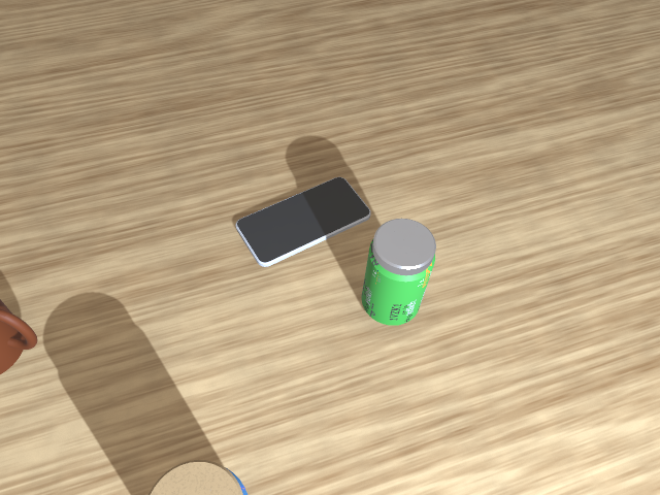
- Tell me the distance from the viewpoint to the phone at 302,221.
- 0.722 m
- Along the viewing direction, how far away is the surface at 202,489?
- 0.414 m
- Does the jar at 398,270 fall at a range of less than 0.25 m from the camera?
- no
